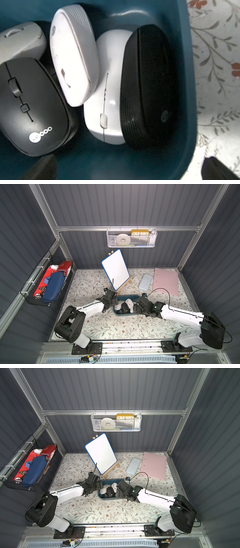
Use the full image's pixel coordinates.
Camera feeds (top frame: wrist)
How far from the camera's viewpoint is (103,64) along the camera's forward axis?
148 millimetres

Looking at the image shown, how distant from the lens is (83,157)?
16.2 cm

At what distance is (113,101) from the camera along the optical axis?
14.9 cm

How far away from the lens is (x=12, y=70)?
15.6 cm

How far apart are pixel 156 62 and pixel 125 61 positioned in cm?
2.5

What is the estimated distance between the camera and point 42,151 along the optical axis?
161mm

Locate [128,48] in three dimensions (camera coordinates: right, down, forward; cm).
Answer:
(0.7, -3.1, 12.6)

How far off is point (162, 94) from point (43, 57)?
0.150 m

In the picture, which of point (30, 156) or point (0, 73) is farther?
point (30, 156)

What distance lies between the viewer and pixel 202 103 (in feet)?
0.504

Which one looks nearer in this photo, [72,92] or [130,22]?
[72,92]

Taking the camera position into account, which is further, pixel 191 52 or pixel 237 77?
pixel 237 77

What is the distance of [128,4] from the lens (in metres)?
0.157

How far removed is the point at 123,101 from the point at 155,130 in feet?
0.105

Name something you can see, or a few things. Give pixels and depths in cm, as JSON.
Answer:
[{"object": "grey-white mouse", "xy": [9, 45], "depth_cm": 16.5}, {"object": "white mouse", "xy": [107, 95], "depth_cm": 15.0}]

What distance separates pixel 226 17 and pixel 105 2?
12.2 centimetres

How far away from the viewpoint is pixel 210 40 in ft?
0.486

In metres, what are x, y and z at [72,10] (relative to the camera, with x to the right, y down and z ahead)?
(-0.044, -0.069, 0.145)
